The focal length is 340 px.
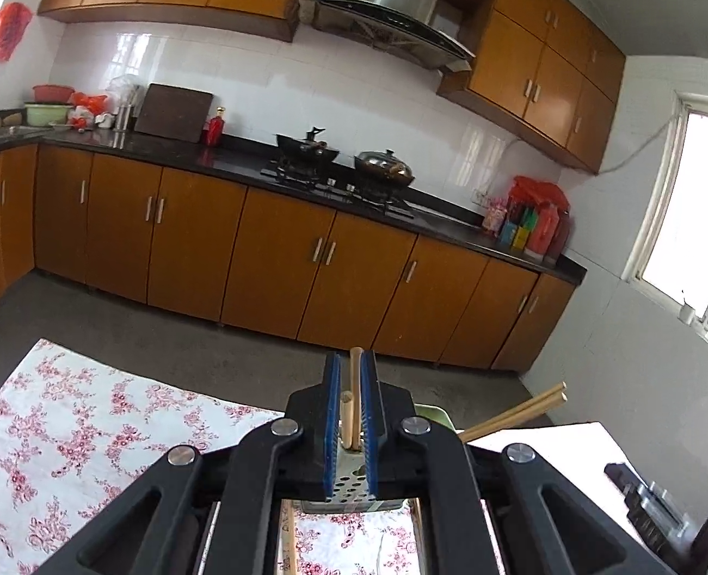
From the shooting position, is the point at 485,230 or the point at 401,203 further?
the point at 485,230

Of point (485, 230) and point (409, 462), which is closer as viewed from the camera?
point (409, 462)

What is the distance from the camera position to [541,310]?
1752mm

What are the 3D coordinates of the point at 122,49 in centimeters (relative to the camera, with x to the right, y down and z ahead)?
(-136.2, -138.3, 122.7)

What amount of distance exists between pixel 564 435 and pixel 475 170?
1721mm

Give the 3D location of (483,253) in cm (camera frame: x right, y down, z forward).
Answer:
(62.1, -16.1, 152.3)

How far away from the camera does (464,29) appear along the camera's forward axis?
1.425 m

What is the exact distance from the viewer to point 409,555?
0.949ft

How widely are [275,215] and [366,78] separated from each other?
98.2 cm

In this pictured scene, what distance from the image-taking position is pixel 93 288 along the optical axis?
51.31 inches

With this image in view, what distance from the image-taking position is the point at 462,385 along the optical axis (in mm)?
1782

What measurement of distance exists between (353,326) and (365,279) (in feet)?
0.824

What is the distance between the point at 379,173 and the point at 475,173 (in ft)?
2.648

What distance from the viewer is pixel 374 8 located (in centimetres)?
105.3

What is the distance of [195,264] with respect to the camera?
1327 millimetres

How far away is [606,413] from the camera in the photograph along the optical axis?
1.328 metres

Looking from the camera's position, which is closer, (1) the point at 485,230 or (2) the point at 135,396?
(2) the point at 135,396

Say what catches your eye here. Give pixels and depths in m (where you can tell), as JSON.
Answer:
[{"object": "holder", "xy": [352, 486], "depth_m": 0.296}, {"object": "upright chopstick", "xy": [356, 395]}, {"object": "table", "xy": [79, 440]}]
